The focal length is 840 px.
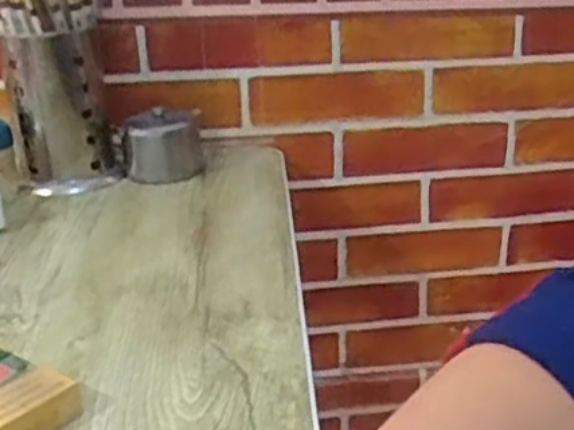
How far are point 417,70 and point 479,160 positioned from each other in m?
0.15

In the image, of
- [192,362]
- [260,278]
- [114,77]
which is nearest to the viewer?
[192,362]

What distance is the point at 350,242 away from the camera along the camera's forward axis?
1.09 meters

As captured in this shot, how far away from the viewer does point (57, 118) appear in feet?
2.88

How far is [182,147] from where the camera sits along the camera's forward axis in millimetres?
899

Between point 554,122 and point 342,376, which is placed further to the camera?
point 342,376

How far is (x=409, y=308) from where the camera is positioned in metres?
1.15

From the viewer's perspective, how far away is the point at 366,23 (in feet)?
3.04

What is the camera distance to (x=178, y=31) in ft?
3.05

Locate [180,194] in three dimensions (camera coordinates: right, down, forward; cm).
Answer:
(-10.7, -2.1, 86.7)

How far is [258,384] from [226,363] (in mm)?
38

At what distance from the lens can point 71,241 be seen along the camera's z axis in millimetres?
766

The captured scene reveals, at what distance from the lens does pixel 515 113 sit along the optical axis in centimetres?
103.2

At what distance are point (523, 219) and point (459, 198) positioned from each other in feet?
0.33

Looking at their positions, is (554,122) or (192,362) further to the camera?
(554,122)

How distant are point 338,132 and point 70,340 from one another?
19.92 inches

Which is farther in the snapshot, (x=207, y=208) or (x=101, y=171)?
(x=101, y=171)

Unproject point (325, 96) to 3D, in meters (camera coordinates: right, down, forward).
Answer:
(0.046, -0.141, 0.992)

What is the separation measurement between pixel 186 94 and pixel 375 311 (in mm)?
393

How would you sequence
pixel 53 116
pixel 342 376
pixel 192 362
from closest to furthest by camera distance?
pixel 192 362, pixel 53 116, pixel 342 376

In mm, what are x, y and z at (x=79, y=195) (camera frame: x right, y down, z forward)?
(-209, -20, 880)

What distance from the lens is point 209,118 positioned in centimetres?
100.4

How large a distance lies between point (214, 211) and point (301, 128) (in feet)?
0.79
